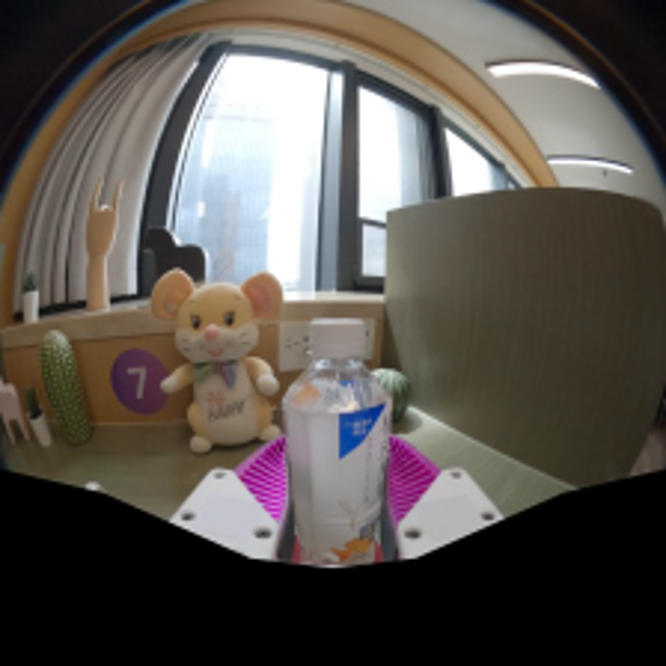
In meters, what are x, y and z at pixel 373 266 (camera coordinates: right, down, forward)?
(0.184, -0.310, 1.187)

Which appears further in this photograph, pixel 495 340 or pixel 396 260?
pixel 396 260

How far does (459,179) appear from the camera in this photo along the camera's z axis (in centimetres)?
143.5

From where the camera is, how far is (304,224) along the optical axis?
1.092 meters

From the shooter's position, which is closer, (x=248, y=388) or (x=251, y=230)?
(x=248, y=388)

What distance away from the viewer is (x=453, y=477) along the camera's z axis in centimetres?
8.9

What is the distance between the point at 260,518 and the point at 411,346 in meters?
0.452

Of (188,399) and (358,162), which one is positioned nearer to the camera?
(188,399)

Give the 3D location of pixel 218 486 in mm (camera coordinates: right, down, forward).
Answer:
(-47, 62, 84)

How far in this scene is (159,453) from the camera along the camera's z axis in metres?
0.288

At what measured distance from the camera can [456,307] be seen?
1.268 ft

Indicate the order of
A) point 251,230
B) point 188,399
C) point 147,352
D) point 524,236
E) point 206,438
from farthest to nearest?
point 251,230, point 188,399, point 147,352, point 206,438, point 524,236

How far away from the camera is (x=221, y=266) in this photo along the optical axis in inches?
36.40

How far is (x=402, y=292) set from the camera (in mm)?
491

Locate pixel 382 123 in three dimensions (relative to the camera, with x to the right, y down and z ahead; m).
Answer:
(0.274, -1.189, 1.097)

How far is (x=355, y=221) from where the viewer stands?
106.1cm

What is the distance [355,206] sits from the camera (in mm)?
1049

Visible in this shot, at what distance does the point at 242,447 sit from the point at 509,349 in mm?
416

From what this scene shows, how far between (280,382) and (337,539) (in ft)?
1.211

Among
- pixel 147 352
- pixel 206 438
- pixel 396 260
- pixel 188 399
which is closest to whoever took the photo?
pixel 206 438

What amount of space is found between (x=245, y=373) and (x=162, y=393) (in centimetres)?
17.5

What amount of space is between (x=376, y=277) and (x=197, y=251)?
2.929 feet

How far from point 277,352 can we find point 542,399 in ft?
1.410
